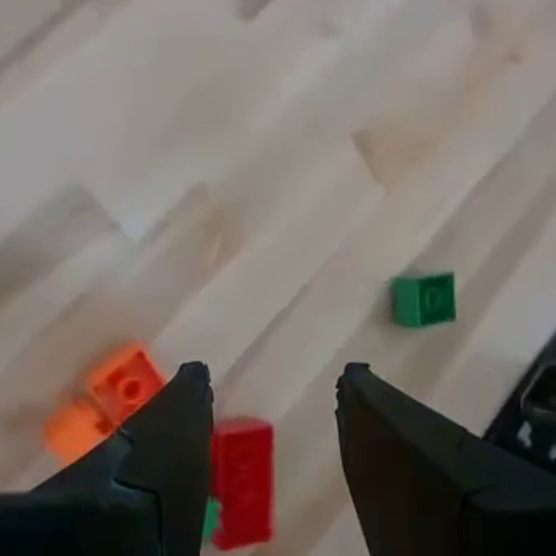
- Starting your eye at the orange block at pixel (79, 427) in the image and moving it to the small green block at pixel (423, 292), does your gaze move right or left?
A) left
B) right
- B) right
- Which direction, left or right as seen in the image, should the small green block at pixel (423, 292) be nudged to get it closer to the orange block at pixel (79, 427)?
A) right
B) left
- B) left
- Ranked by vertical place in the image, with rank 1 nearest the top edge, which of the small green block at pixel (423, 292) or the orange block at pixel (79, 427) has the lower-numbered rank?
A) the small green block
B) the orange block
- A) the small green block
